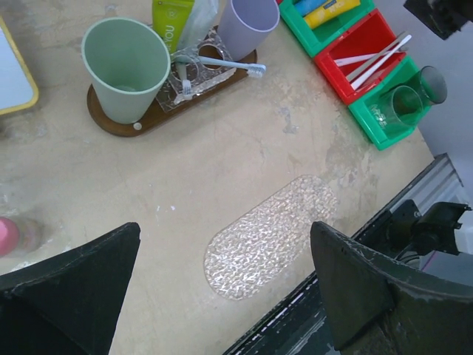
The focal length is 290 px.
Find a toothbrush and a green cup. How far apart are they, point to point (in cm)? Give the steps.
Toothbrush: pixel (370, 72), depth ≈ 60.6 cm
Green cup: pixel (126, 55), depth ≈ 35.3 cm
Gap in the image plane ≈ 42.5 cm
Depth gap = 60.6 − 35.3 = 25.3 cm
Distance = √(gap in the image plane² + depth gap²) = √(42.5² + 25.3²) = 49.5 cm
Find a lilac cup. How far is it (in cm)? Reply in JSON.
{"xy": [235, 27], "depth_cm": 40.9}
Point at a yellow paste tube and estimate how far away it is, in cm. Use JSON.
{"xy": [324, 15], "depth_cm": 58.4}
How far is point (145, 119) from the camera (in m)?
0.424
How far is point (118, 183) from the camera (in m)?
0.419
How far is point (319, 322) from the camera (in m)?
0.504
